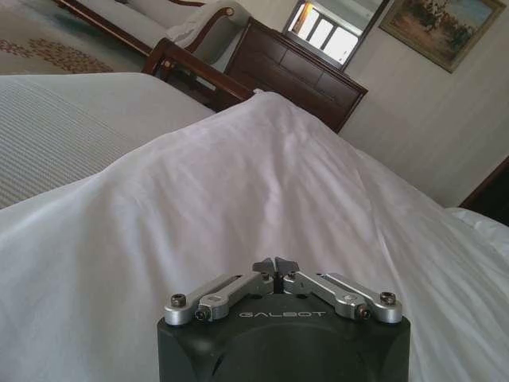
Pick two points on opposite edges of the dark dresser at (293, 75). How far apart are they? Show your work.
Actual span ~ 114.1 cm
Opposite edges: (237, 46), (354, 108)
Span in pixels = sqrt((354 - 237)**2 + (108 - 46)**2) = 132 px
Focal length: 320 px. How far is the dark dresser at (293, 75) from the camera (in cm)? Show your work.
Distance from the camera = focal length * actual span / span in pixels = 320 * 114.1 / 132 = 276.6 cm
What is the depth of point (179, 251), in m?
0.259
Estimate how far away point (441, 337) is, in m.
0.373
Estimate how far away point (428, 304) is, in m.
0.434
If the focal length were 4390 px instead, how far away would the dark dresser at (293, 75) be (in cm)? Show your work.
Distance from the camera = focal length * actual span / span in pixels = 4390 * 114.1 / 132 = 3794.7 cm
